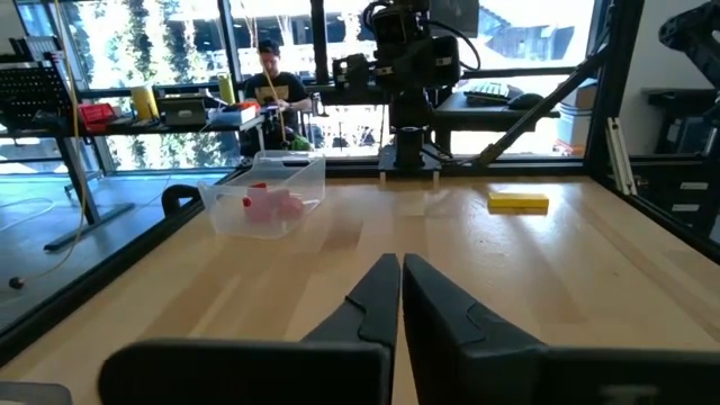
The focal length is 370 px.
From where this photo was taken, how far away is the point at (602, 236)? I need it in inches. 19.6 in
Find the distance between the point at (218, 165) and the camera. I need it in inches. 139.8 in
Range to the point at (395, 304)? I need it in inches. 2.8 in
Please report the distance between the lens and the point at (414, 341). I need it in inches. 3.3 in
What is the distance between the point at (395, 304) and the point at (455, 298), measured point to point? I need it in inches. 0.5 in
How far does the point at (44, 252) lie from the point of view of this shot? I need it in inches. 96.2 in
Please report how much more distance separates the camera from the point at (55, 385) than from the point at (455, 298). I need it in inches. 6.4 in
